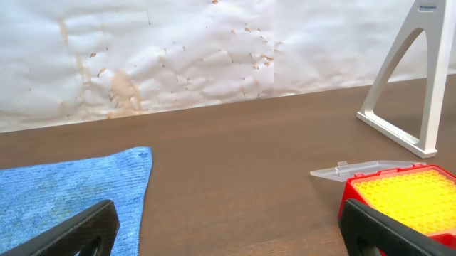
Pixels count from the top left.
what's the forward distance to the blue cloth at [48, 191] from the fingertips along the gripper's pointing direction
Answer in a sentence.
The forward offset of the blue cloth at [48, 191] from the gripper's fingertips along the gripper's pointing direction is 18.7 cm.
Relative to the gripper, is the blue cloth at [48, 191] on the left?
yes
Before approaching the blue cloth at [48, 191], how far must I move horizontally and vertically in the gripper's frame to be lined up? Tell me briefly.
You'd move 28.6 cm to the left and 17.3 cm down.
